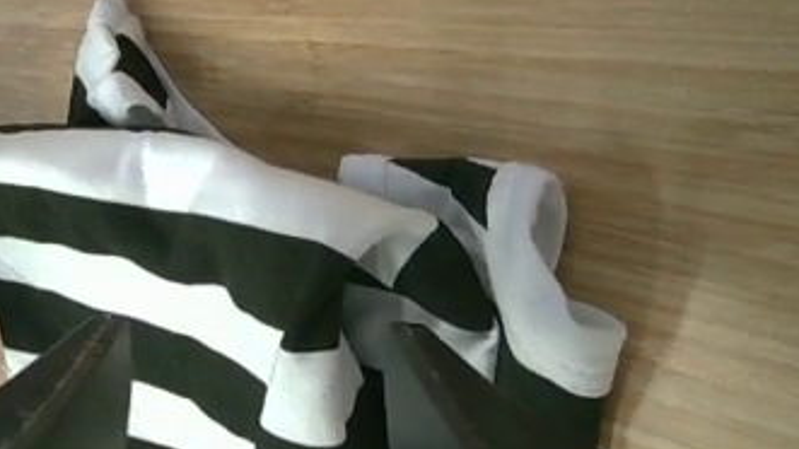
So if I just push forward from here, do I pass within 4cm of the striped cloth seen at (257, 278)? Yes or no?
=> yes
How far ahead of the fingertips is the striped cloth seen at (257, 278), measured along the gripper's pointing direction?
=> Around 1in forward.
